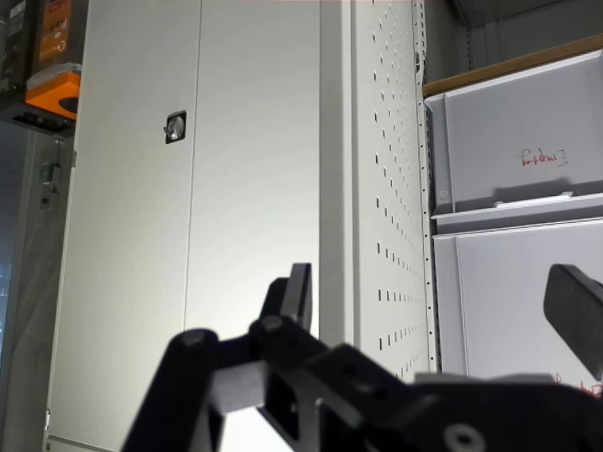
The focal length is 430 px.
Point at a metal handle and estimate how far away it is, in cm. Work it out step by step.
Location: (176, 127)
Edge pixels: (174, 141), (175, 111)
Size in the image = √((175 − 174)² + (141 − 111)²) = 30 px
Real size ≈ 9.6 cm
Depth = focal length × real size / size in the image = 430 × 9.6 / 30 = 137.6 cm
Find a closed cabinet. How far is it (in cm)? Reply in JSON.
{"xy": [254, 157], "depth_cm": 113.7}
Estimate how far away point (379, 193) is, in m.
0.36
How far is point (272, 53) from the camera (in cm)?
115.8
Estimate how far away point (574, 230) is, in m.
0.77
